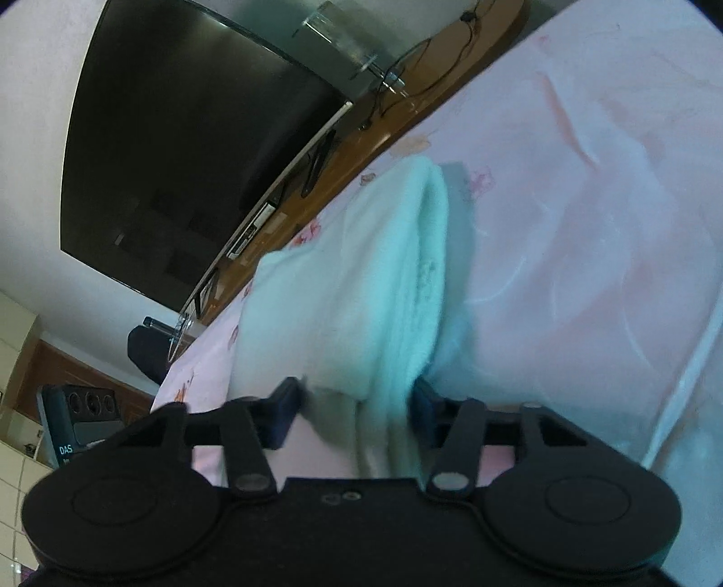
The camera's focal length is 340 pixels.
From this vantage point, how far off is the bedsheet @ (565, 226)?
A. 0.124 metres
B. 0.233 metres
A. 0.124 metres
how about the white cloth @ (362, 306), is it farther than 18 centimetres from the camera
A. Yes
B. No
B. No
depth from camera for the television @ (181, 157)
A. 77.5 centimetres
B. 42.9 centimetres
A. 77.5 centimetres
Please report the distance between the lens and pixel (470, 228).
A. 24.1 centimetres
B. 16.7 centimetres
B. 16.7 centimetres
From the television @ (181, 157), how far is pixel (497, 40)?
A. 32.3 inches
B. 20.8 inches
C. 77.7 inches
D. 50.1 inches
A. 32.3 inches
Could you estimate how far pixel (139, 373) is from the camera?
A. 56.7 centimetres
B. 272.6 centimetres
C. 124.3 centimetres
B. 272.6 centimetres
